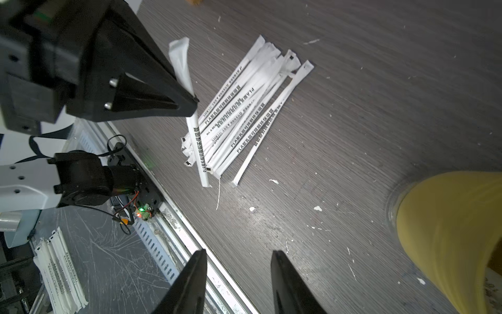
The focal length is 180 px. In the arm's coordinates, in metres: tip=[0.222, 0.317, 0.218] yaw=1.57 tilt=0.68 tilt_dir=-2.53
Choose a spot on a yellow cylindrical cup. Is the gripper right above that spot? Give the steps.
Yellow cylindrical cup: pixel (448, 230)
Spot straight below the gripper: (296, 202)
Offset right in the image ≈ 0.125 m
Offset up in the image ≈ 0.003 m
Image right, in the arm's axes = (cos(yaw), sin(yaw)) = (cos(1.57), sin(1.57)) = (0.001, 1.000)
Image up, in the arm's axes = (-sin(yaw), cos(yaw)) = (-1.000, 0.001)
Move = offset right × image right + offset up × image up = 0.125 × (0.001, 1.000) + 0.003 × (-1.000, 0.001) = (-0.003, 0.125) m
Goal = tip + move = (0.222, 0.317) + (-0.003, 0.125) = (0.219, 0.442) m
Distance to move = √((-0.003)² + 0.125²) = 0.125 m
Lined up (within 0.02 m)? 0.125 ≥ 0.02, so no
